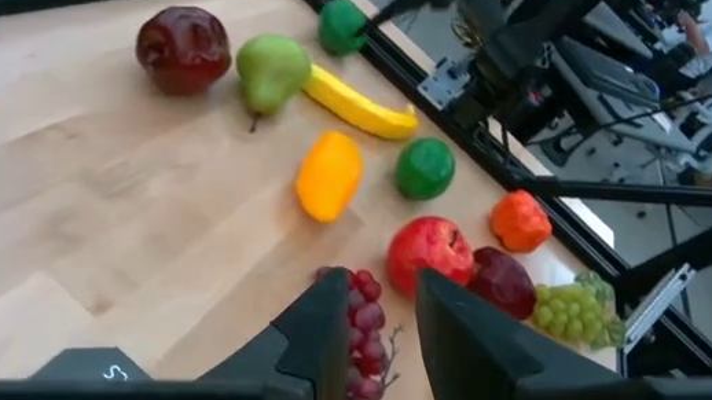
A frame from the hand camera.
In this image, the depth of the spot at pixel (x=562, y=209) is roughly 71.3 centimeters.
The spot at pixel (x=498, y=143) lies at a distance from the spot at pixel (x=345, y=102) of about 29.6 centimeters.
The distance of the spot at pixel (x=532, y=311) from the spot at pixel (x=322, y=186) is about 26.1 centimeters.
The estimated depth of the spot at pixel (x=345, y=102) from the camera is 53.6 centimeters.
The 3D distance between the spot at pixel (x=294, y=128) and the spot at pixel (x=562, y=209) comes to 46.1 centimeters.
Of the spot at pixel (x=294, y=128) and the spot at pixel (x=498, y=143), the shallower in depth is the spot at pixel (x=294, y=128).
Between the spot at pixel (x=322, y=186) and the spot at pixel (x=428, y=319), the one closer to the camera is the spot at pixel (x=428, y=319).
